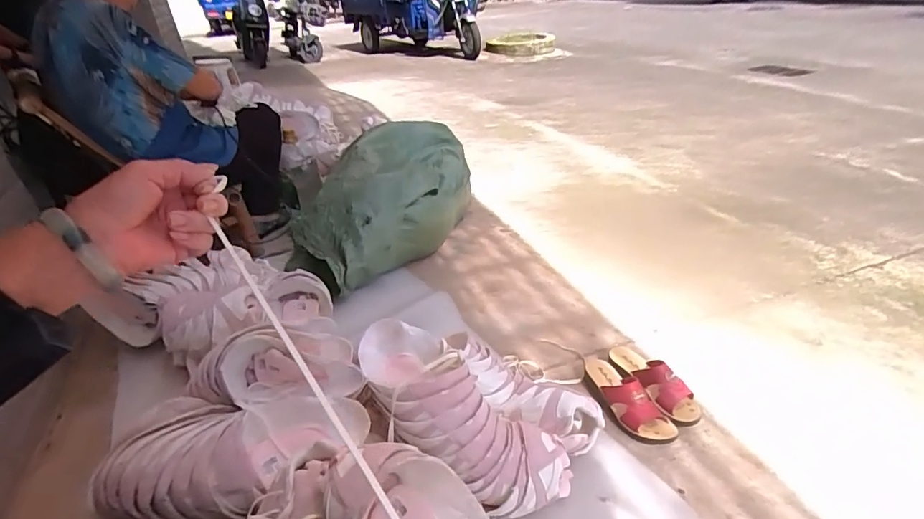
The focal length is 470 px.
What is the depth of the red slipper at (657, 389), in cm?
102.9
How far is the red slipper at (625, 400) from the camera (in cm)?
97.7
